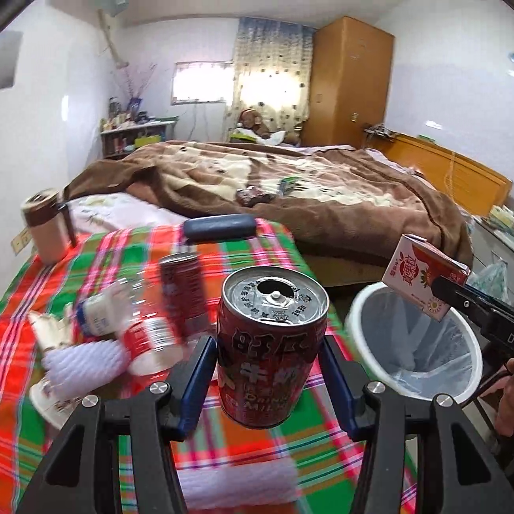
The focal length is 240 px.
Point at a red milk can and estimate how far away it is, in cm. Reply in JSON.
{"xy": [272, 348], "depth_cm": 9.3}
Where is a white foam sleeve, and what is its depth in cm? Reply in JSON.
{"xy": [86, 360], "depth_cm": 15.7}
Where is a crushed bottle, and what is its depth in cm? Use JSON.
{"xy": [145, 332], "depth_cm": 19.3}
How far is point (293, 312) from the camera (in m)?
0.10
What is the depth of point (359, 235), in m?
0.72
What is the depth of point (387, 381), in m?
0.24
